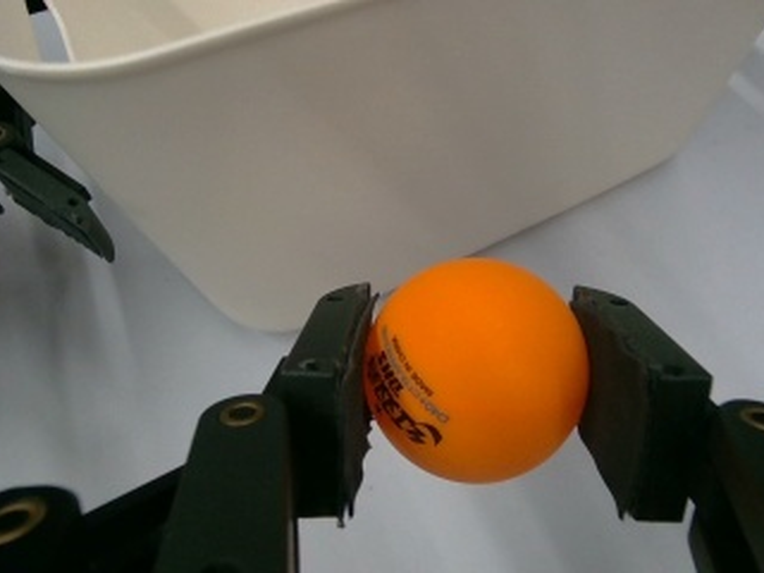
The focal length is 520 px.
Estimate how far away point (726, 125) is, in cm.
27.9
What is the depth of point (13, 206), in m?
0.265
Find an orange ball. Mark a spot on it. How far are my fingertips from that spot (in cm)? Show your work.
Where the fingertips would meet: pixel (460, 316), depth ≈ 11.2 cm
Orange ball: pixel (473, 352), depth ≈ 7.8 cm
Forward = object depth - fingertip depth = 7.8 - 11.2 = -3.4 cm
Right of the fingertips ≈ -0.1 cm
Down from the fingertips ≈ 0.3 cm
Distance = √(forward² + right² + down²) = √((-3.4)² + (-0.1)² + 0.3²) = 3.4 cm
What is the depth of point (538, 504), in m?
0.195
